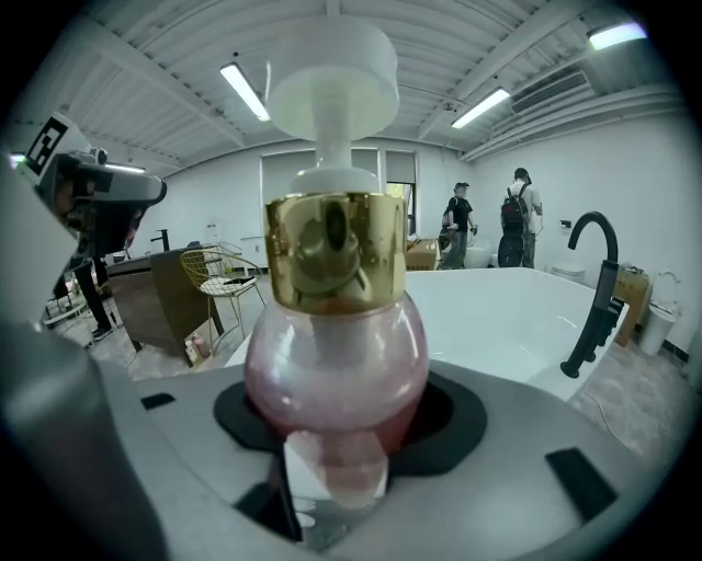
- Length of the straight line joining the surface at (x=255, y=272) and the surface at (x=302, y=141)? A rough figure will do.
- 2.9m
- How far would I have to move to get from the surface at (x=295, y=148) to the surface at (x=406, y=142) in a straight line? A rough figure will do.
- 2.3m
- If I'm looking through this camera, how far away is the surface at (x=295, y=148)? A rough figure will do.
- 2.8m
- Check whether the distance from the camera to the surface at (x=478, y=245) exceeds 4m. (yes/no)
- No
